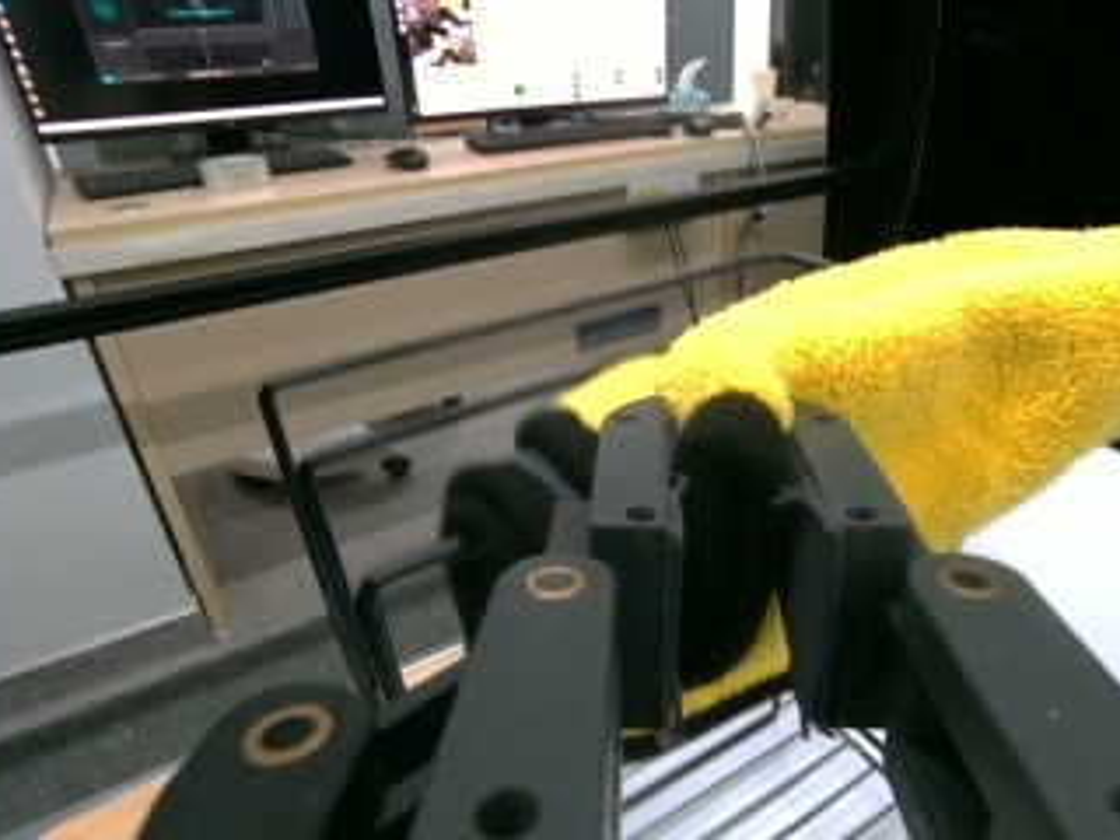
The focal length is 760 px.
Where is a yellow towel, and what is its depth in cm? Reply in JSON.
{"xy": [999, 344], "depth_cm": 11.6}
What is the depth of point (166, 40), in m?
1.32
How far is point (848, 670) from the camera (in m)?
0.08
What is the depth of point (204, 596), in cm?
132.0
